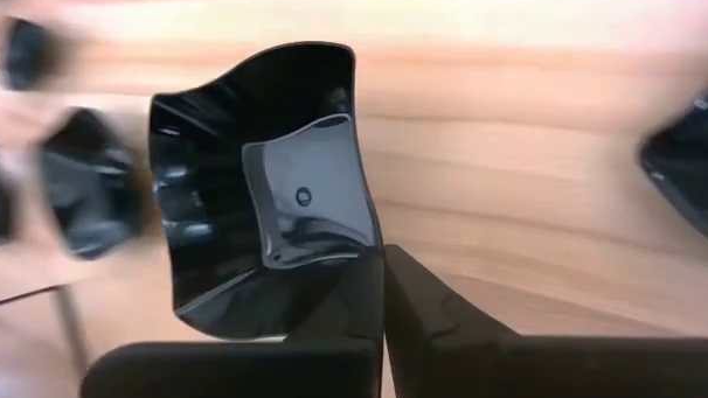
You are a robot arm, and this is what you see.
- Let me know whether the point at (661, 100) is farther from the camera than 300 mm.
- no
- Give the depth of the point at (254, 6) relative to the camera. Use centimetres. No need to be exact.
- The camera is 20 cm from the point at (254, 6).
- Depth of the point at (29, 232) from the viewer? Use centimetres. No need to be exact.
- 29 cm from the camera.
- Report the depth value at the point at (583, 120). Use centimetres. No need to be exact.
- Its depth is about 14 cm.
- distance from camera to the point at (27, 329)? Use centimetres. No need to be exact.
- 30 cm.
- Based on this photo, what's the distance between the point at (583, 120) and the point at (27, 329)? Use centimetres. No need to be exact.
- About 41 cm apart.
